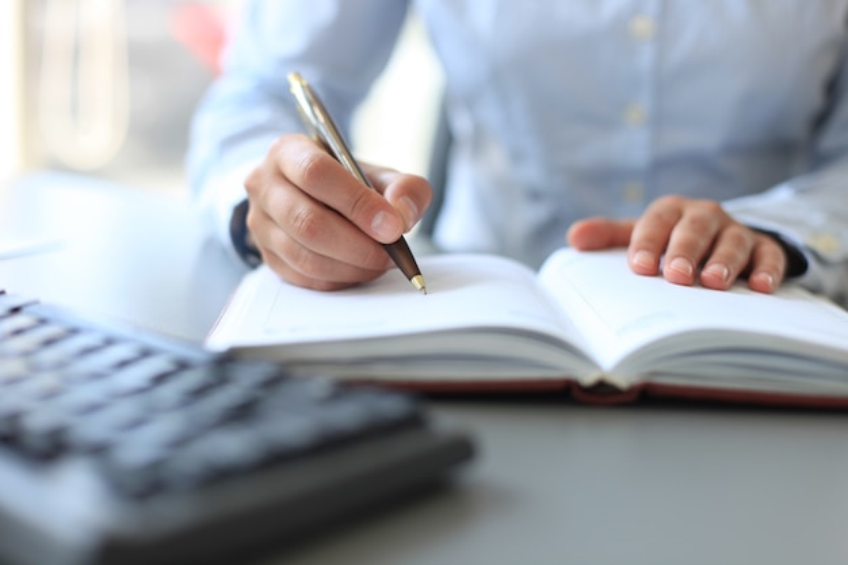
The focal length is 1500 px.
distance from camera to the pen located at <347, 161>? That's 70.7 centimeters.
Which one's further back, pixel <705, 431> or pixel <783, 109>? That would be pixel <783, 109>.
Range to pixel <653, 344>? 58.3 centimeters from the camera.
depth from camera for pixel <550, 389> Roughly 58.5 centimeters.
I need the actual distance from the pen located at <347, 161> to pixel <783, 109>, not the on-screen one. Somewhere around 38.9 centimeters.
